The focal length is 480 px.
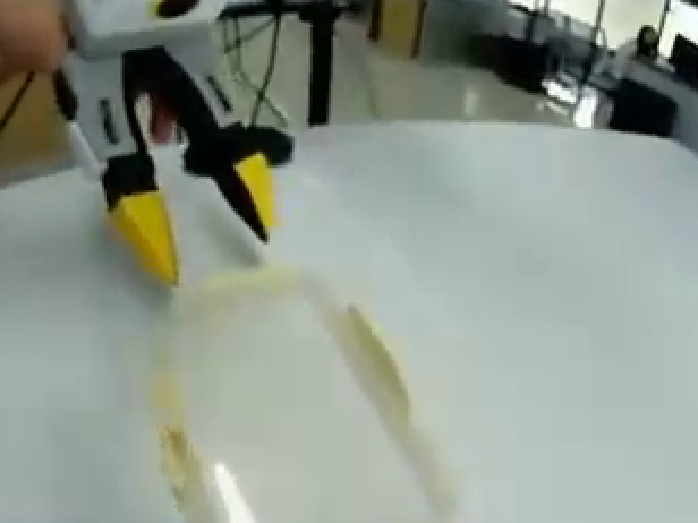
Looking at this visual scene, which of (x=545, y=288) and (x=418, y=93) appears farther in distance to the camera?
(x=418, y=93)

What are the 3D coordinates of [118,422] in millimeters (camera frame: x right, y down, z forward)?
(-109, 74, 200)

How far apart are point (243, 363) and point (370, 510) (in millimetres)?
101

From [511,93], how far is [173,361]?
4.236 metres

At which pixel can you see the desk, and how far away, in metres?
[662,404], 0.245 metres

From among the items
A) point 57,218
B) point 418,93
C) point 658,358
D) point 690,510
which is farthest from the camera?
point 418,93

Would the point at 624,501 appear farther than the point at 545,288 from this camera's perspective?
No

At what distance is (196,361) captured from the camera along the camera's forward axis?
0.236 meters

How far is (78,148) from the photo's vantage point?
0.205 meters

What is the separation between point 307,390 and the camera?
0.229 m

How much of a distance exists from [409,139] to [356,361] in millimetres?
347

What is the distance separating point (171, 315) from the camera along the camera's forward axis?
26.2 centimetres

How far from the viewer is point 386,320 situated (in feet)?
0.907

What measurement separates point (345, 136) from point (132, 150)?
1.065 ft

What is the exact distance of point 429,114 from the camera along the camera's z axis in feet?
9.993

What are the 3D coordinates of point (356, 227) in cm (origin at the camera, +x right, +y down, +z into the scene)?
(0.6, -2.5, 35.7)

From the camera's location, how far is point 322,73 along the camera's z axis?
0.741 m

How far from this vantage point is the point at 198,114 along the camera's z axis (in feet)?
0.832

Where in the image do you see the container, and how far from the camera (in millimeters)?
(291,435), 206 millimeters
